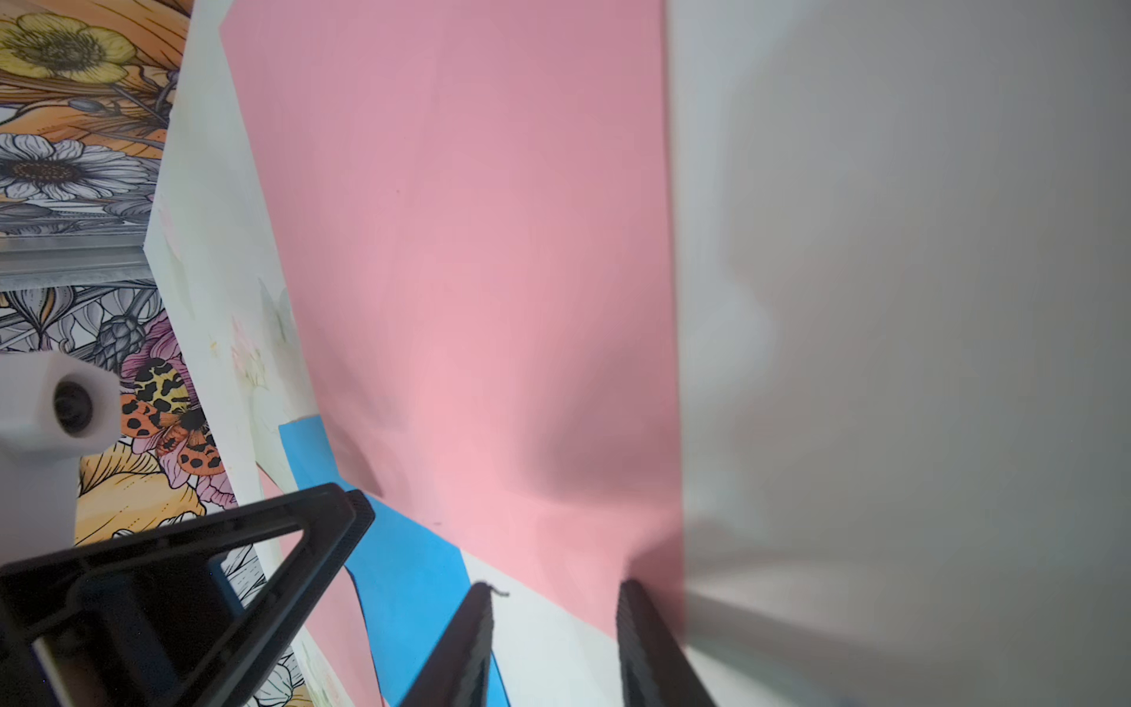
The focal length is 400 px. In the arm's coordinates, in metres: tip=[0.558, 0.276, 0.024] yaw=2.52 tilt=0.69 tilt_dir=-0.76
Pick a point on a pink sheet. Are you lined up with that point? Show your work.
Pink sheet: pixel (457, 131)
Where the gripper would land if lowered vertically: (586, 563)
Offset right in the image: about -0.032 m
Offset up in the image: about 0.095 m
Image right, in the arm's axes = (cos(yaw), sin(yaw)) = (cos(2.52), sin(2.52)) = (-0.813, 0.582)
Image up, in the arm's axes = (-sin(yaw), cos(yaw)) = (-0.582, -0.813)
Move = offset right * image right + offset up * image up = -0.032 * (-0.813, 0.582) + 0.095 * (-0.582, -0.813) = (-0.029, -0.096) m
Goal = tip + move = (0.558, 0.276) + (-0.029, -0.096) = (0.529, 0.180) m
Length of the move = sqrt((-0.029)^2 + (-0.096)^2) = 0.100 m
Lined up (within 0.02 m)? 0.100 >= 0.02, so no
